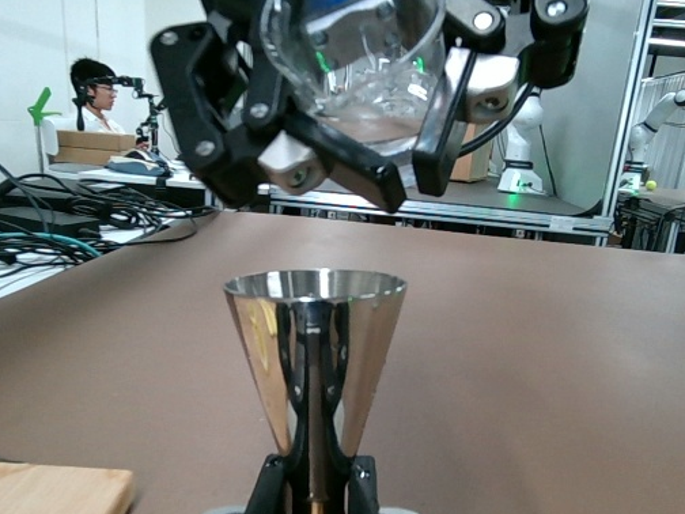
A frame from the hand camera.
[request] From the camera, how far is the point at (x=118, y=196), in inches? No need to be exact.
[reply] 44 inches
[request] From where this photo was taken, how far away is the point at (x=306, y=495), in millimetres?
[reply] 128 millimetres
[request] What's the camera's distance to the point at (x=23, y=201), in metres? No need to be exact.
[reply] 0.99 metres
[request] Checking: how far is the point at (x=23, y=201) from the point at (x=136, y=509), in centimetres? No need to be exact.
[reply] 89 centimetres
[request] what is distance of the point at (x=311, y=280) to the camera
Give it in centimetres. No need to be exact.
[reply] 15 centimetres
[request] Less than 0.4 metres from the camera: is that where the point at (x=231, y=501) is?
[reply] Yes
